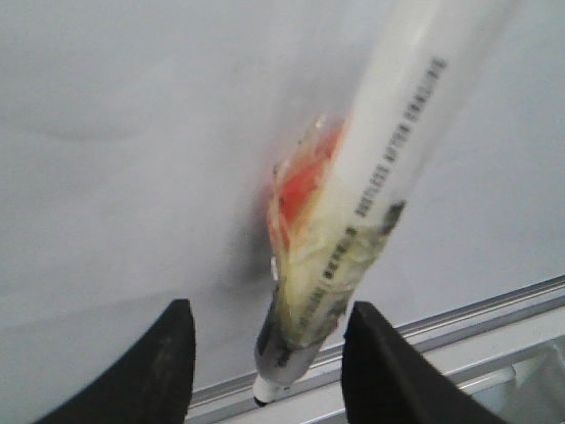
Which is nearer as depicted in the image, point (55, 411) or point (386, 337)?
point (55, 411)

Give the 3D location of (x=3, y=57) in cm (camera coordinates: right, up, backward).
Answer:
(-4.1, 2.3, -7.3)

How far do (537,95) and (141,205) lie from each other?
9.5 cm

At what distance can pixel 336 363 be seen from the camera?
0.190 meters

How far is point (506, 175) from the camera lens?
0.141m

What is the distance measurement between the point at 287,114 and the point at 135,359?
0.172 feet

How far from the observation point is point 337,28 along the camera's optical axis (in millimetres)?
88

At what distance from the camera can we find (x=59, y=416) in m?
0.069

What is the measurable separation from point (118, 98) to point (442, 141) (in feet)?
0.249

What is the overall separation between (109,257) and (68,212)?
17 mm

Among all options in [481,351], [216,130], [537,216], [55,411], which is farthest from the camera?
[481,351]

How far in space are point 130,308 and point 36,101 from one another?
0.207ft

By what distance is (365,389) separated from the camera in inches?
3.87

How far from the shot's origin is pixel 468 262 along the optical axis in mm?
173

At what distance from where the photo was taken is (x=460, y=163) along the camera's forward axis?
0.130 m

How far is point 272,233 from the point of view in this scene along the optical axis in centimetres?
11.1

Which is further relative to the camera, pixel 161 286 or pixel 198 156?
pixel 161 286

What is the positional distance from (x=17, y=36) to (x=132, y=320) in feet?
0.262

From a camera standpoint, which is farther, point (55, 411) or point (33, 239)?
point (33, 239)

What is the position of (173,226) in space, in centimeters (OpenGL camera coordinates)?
(-2.4, -0.3, -11.1)

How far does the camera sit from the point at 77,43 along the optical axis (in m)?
0.075

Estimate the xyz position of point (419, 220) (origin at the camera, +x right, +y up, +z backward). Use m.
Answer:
(0.038, -0.002, -0.143)

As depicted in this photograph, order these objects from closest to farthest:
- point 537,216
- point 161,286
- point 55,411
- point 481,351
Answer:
1. point 55,411
2. point 161,286
3. point 537,216
4. point 481,351
